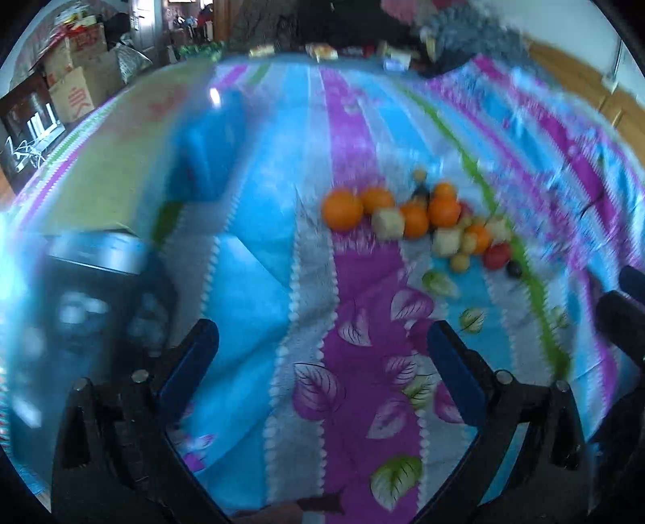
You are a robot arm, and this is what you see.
the spot at (499, 298) / the spot at (298, 425) distance (cm) = 24.0
true distance the spot at (356, 99) to the spot at (189, 327) (cm) = 56.1
measured depth of the spot at (356, 99) (cm) = 48.9
distance from the spot at (225, 221) to the spot at (242, 414) (cm) = 17.9
lens-to-spot at (298, 425) distance (cm) = 14.0
closer to camera (the spot at (499, 298) vs the spot at (189, 327)) = spot at (189, 327)
the spot at (242, 414) distance to camera (cm) = 13.8
